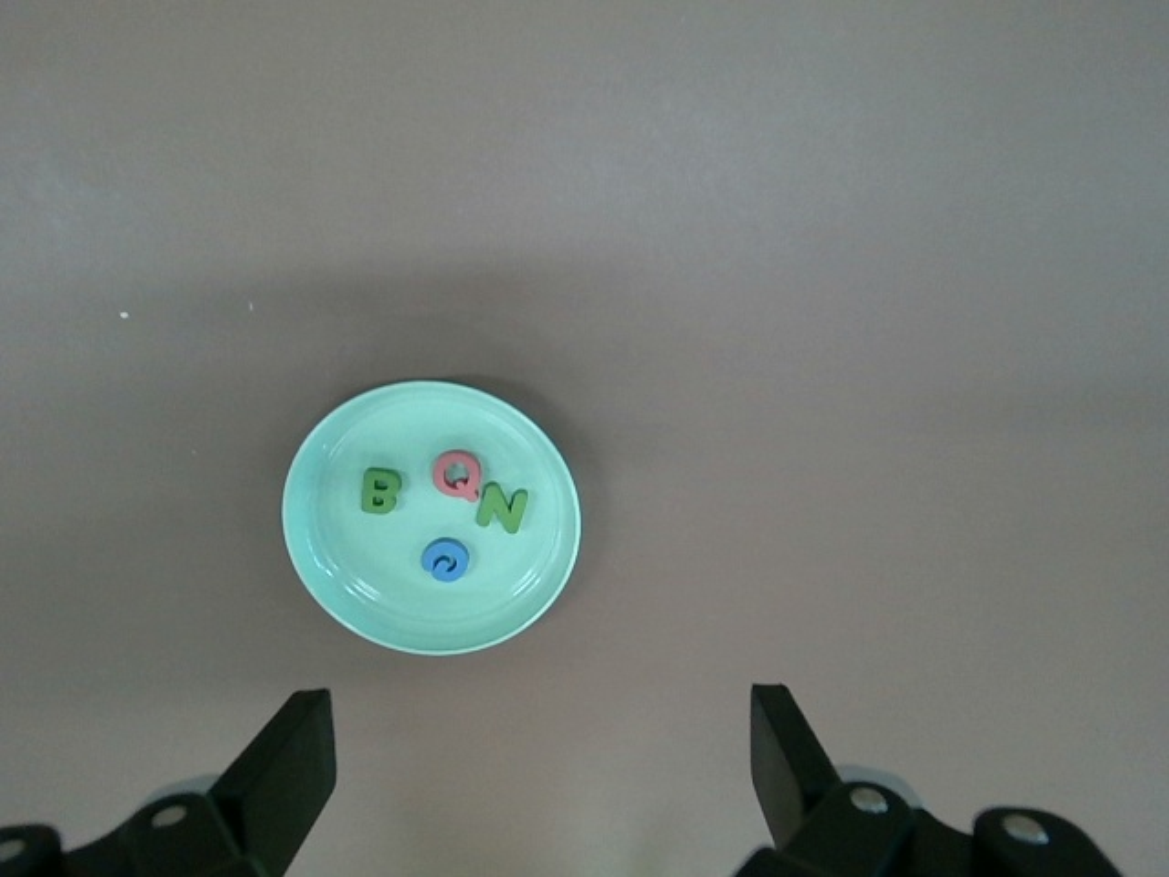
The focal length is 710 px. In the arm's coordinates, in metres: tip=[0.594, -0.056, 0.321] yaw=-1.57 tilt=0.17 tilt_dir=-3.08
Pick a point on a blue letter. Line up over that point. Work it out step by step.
Blue letter: at (444, 561)
Going straight down, the gripper lands at: (561, 395)
Offset right in the picture ≈ -0.084 m
Offset up in the picture ≈ -0.116 m
Picture right, in the arm's axes = (cos(yaw), sin(yaw)) = (cos(-1.57), sin(-1.57)) = (0.001, -1.000)
Picture up, in the arm's axes = (-sin(yaw), cos(yaw)) = (1.000, 0.001)
Move = offset right × picture right + offset up × picture up = -0.084 × (0.001, -1.000) + (-0.116) × (1.000, 0.001) = (-0.116, 0.084) m
New position = tip + move = (0.594, -0.056) + (-0.116, 0.084) = (0.478, 0.028) m
Length of the move = √((-0.116)² + 0.084²) = 0.143 m
Lined up already (within 0.02 m)? 0.143 ≥ 0.02, so no
